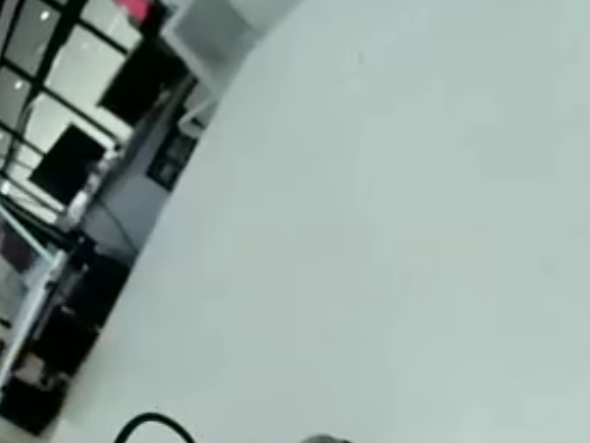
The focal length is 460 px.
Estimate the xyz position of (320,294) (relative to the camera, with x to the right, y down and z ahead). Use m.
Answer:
(0.018, 0.048, 0.298)

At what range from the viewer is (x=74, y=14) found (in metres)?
3.188

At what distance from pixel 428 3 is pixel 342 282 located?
1.089 ft

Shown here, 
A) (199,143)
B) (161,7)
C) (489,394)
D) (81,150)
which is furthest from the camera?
(81,150)

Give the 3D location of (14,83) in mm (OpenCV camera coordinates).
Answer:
(-2649, -1389, 3659)

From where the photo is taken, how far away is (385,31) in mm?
488

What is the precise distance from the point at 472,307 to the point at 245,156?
462 millimetres

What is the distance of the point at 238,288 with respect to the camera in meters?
0.393

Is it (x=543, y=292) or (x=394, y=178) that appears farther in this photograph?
(x=394, y=178)

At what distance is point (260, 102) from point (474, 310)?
605mm

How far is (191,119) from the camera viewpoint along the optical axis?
6.089ft

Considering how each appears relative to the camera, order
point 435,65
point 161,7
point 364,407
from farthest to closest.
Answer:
point 161,7, point 435,65, point 364,407

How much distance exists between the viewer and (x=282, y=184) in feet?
1.518

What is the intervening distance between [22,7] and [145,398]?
13.147ft

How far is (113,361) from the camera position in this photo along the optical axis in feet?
1.740

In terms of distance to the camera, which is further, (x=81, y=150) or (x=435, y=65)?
(x=81, y=150)

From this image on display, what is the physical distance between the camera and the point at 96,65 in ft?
11.647

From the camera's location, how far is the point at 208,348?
14.39 inches

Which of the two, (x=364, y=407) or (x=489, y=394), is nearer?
(x=489, y=394)

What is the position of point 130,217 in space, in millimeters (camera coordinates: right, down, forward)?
(-818, -23, 2179)

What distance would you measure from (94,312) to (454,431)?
316.8 cm

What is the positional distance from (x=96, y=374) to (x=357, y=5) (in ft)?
2.184

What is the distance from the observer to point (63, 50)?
344.3 centimetres
